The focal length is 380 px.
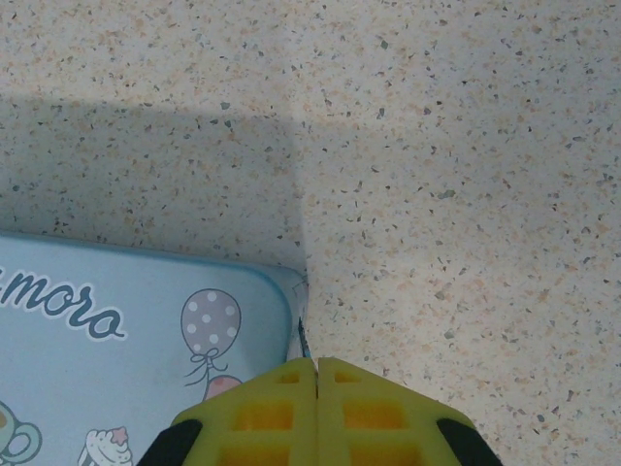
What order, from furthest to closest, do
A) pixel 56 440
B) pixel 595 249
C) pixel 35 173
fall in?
1. pixel 35 173
2. pixel 595 249
3. pixel 56 440

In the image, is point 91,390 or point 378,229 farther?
point 378,229

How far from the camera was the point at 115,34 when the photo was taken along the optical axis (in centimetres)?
18.2

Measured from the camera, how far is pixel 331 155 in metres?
0.171

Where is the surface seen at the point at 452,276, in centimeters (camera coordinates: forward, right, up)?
(16.5, 6.1, -1.7)

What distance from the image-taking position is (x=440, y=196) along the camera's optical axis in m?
0.167

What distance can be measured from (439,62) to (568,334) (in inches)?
5.16

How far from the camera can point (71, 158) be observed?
18.1 cm

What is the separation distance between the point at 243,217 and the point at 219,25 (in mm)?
93

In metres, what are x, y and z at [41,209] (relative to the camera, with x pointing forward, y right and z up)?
(0.181, -0.130, 0.013)

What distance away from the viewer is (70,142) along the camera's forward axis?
7.13 inches

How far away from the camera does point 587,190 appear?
0.533 feet

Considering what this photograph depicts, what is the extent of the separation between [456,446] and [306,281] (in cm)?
11.5

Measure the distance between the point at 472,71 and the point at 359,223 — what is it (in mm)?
85

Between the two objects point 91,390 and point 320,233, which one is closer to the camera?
point 91,390

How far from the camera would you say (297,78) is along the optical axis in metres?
0.175

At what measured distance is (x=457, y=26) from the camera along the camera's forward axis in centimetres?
17.0
